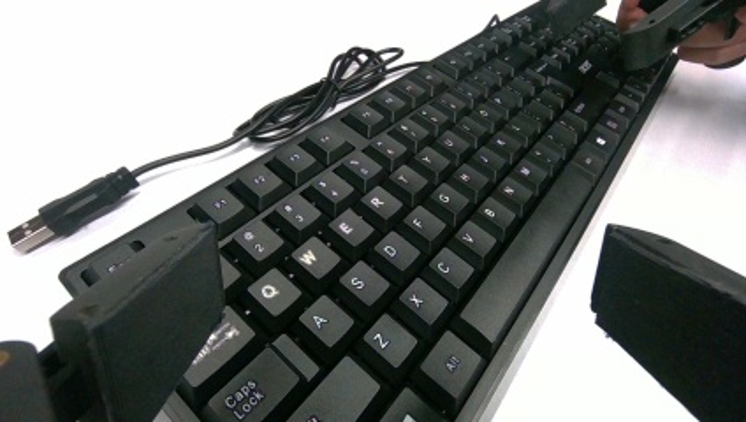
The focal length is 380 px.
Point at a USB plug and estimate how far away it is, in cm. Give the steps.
Location: (65, 215)
Edges: (66, 198), (81, 226)
Size in the image = √((81 - 66)² + (226 - 198)²) = 32 px
Physical size ≈ 1.2 cm
Depth = focal length × physical size / size in the image = 380 × 1.2 / 32 = 14.2 cm
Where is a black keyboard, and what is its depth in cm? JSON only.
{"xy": [402, 224], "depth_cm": 15.3}
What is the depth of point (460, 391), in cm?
11.4
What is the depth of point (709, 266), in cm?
6.4
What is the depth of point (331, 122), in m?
0.188
